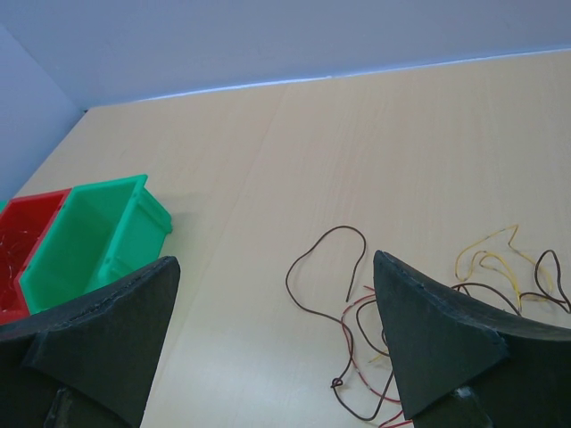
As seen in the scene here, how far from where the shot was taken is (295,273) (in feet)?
1.238

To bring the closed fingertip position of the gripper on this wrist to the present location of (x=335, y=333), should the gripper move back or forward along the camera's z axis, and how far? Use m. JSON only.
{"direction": "forward", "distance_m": 0.177}

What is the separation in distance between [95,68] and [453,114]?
68.3 cm

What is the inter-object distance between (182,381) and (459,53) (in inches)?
21.53

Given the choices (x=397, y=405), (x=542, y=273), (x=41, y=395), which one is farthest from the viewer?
(x=542, y=273)

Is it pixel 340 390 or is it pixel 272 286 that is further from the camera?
pixel 272 286

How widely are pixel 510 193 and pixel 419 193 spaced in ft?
0.286

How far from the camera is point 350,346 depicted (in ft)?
1.034

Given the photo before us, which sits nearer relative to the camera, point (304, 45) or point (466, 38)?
point (466, 38)

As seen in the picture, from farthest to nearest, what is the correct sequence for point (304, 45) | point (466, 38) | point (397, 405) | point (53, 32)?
point (53, 32)
point (304, 45)
point (466, 38)
point (397, 405)

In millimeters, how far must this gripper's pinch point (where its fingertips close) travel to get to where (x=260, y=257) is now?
257

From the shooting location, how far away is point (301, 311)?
0.349 m

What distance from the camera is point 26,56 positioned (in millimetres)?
730

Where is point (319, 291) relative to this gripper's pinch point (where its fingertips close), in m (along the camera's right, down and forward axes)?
(0.038, 0.056, 0.207)

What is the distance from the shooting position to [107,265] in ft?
1.169

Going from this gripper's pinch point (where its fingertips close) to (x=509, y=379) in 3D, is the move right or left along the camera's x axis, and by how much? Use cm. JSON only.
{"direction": "right", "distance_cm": 4.2}

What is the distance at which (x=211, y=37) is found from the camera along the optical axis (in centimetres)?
58.7

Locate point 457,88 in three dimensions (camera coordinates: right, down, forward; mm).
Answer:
(228, -172, 469)

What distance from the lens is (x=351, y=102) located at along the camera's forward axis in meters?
0.521

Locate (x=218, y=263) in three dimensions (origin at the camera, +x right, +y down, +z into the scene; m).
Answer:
(-0.082, 0.056, 0.417)

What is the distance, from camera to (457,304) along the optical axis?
0.089 metres

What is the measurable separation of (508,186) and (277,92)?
38.7 cm

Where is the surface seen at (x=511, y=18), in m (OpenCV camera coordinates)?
(0.286, -0.253, 0.445)

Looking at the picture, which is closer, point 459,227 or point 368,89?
point 459,227

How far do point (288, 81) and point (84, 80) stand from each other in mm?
468

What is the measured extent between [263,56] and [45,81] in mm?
523

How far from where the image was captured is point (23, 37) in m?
0.695
